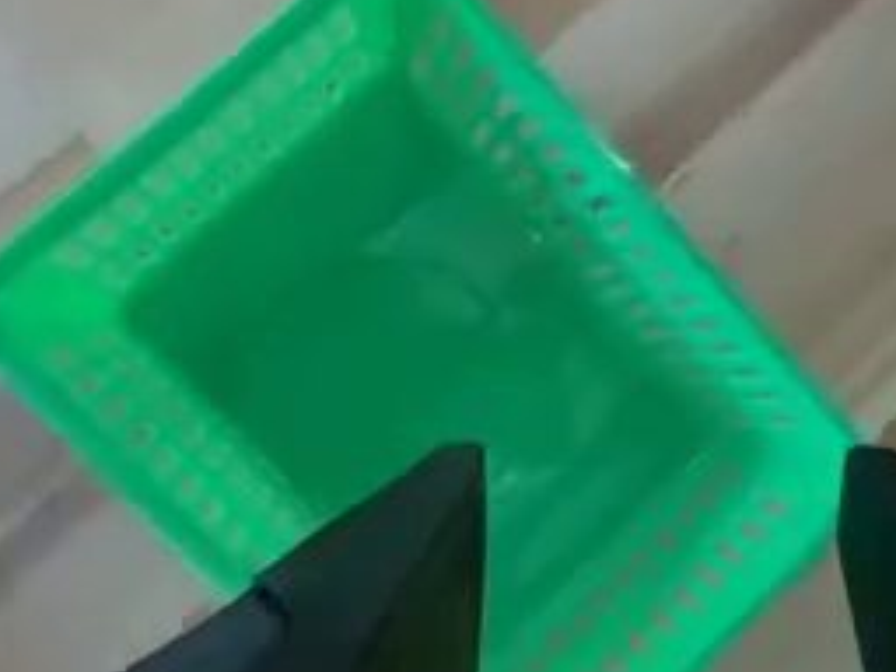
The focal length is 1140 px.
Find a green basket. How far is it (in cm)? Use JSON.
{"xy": [369, 271], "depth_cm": 27.3}
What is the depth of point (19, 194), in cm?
25.9
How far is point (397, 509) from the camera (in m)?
0.088
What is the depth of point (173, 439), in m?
0.236
